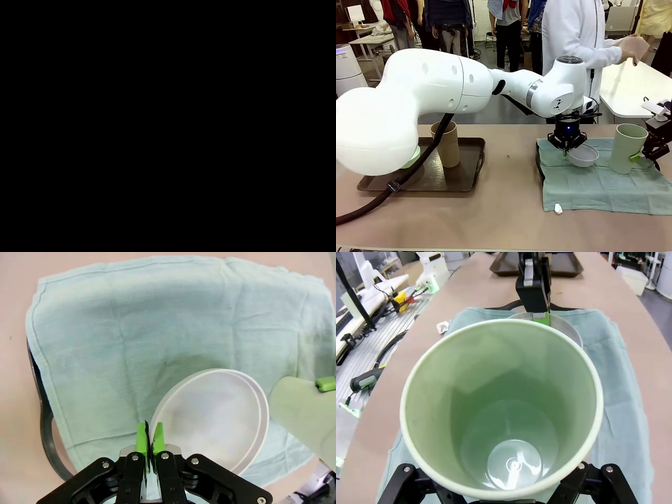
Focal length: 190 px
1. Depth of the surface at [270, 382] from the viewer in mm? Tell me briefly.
219 mm or so.
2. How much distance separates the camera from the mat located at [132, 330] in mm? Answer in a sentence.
I'd estimate 170 mm.
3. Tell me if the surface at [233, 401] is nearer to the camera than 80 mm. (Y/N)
N
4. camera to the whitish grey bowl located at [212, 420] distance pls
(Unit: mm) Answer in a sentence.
That's 185 mm.
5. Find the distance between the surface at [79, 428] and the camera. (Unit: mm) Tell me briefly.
Somewhere near 180 mm.
